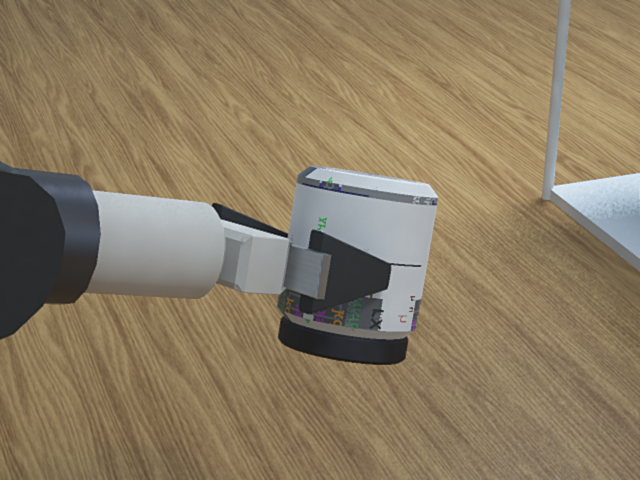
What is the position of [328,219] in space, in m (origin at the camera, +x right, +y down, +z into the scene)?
(0.005, -0.011, 0.747)

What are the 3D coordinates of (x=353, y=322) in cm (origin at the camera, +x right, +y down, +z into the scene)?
(1.8, 4.5, 74.7)

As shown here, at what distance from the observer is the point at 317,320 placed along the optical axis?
2.462 ft

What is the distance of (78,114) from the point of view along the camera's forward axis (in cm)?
172.8

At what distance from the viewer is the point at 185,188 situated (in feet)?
4.995

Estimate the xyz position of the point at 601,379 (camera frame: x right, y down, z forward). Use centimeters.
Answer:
(24.2, 12.0, 116.7)

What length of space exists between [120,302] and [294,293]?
55.1 centimetres

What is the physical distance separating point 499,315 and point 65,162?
0.587m

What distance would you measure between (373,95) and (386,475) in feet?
2.780

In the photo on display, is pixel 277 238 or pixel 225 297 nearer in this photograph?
pixel 277 238

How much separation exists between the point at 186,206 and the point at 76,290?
3.09 inches

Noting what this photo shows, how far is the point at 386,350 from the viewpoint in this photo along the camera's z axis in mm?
760

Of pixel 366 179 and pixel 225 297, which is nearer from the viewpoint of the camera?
pixel 366 179

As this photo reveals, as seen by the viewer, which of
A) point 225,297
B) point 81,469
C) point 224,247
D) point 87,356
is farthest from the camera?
point 225,297

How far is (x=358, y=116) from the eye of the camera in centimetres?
173.0

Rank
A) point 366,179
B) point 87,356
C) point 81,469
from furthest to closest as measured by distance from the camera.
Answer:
point 87,356
point 81,469
point 366,179

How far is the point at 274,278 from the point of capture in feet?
2.310

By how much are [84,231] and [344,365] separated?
0.568 metres

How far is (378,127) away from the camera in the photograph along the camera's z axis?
169.6cm

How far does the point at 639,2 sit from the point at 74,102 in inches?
38.16

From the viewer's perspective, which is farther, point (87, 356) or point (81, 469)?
point (87, 356)

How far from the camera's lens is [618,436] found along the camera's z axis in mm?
1089

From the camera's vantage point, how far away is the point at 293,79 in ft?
6.086
